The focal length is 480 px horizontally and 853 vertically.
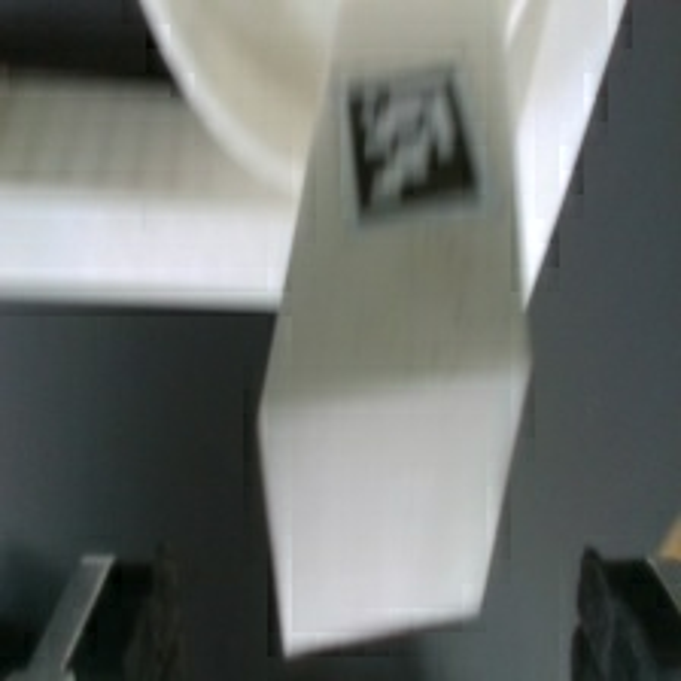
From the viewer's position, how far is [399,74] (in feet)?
0.303

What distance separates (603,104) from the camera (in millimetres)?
173

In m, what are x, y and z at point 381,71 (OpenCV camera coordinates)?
(0.007, -0.029, 0.093)

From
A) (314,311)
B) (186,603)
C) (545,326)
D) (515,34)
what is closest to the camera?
(314,311)

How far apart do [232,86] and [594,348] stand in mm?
185

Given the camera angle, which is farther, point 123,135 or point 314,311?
point 123,135

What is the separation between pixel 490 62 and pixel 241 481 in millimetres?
199

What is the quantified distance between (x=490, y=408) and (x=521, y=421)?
201 millimetres

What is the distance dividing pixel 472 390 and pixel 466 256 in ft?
0.044

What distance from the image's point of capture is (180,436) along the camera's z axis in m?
0.237

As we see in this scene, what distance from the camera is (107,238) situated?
0.473 feet

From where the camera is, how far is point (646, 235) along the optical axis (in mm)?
203

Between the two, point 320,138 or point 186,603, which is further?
point 186,603

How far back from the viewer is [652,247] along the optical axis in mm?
207

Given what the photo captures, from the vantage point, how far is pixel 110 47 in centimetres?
15.0

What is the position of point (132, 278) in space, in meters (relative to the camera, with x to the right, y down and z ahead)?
(-0.067, -0.010, 0.151)

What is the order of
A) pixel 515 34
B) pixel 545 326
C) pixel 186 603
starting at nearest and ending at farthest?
1. pixel 515 34
2. pixel 545 326
3. pixel 186 603

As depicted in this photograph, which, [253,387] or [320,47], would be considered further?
[253,387]

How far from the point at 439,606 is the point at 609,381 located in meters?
0.197

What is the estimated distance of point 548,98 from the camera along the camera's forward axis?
135mm

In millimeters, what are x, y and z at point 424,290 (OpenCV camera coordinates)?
(11, -4, 70)

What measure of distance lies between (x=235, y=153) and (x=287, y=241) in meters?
0.022

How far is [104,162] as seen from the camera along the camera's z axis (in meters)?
0.142
